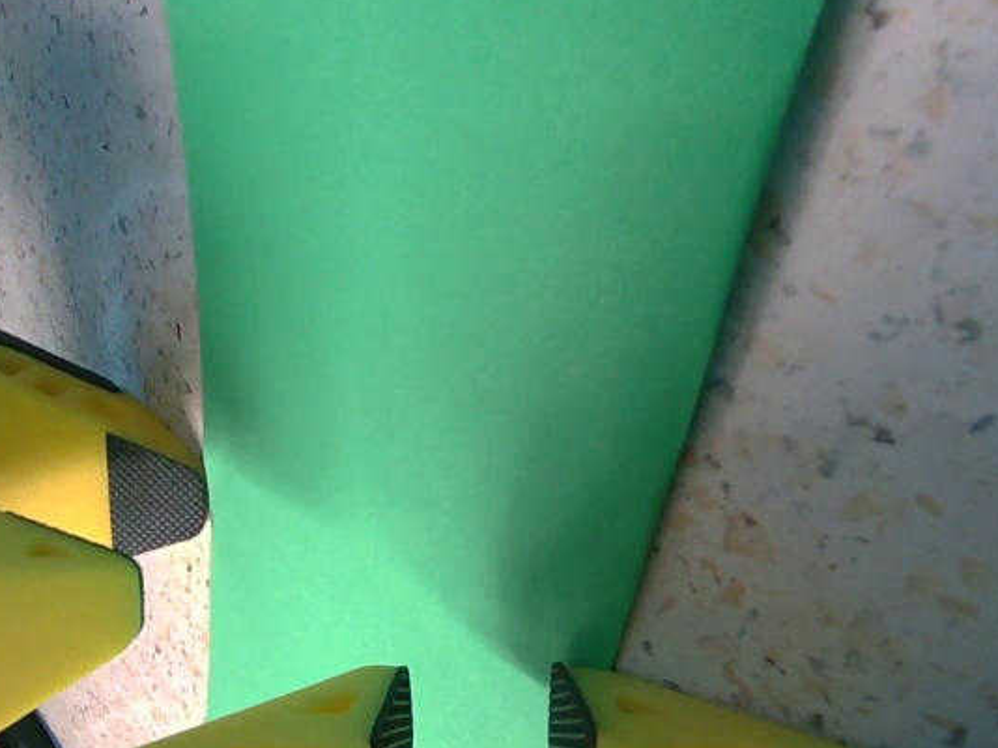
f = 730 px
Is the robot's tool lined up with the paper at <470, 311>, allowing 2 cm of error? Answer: no
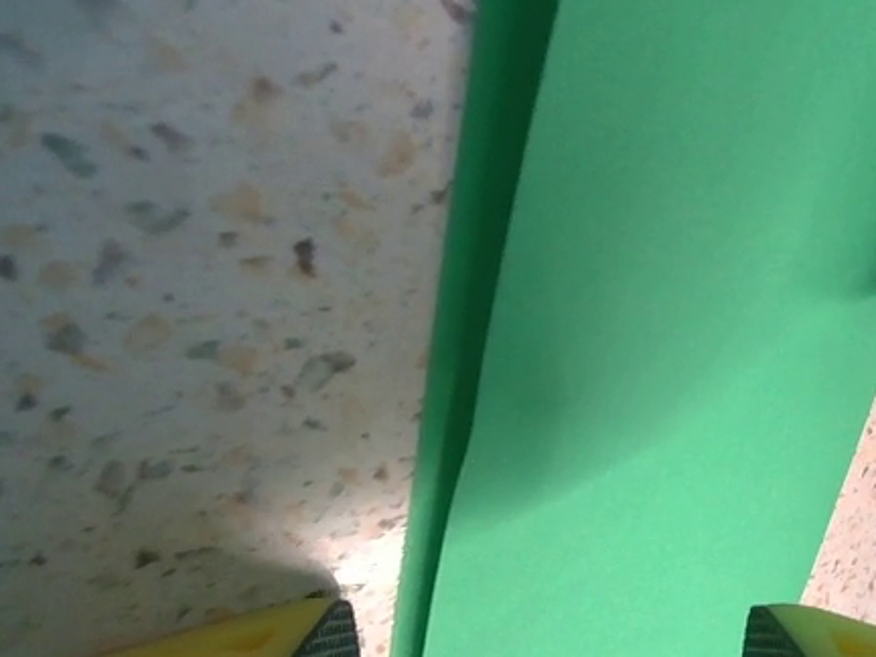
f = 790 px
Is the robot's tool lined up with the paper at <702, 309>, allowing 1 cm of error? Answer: no
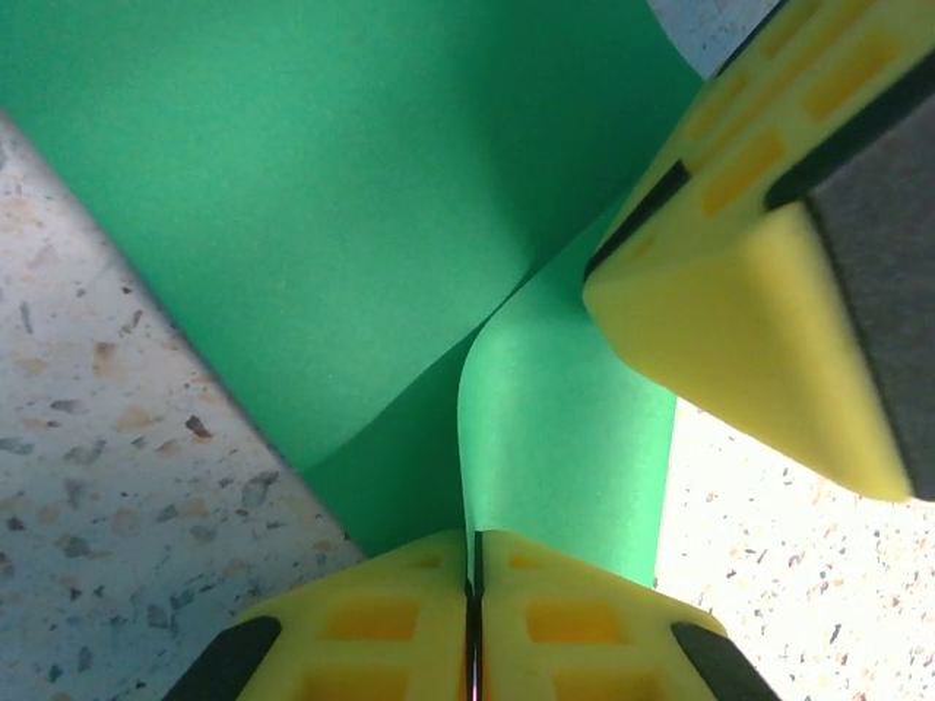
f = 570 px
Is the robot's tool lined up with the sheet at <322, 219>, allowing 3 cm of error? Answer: no
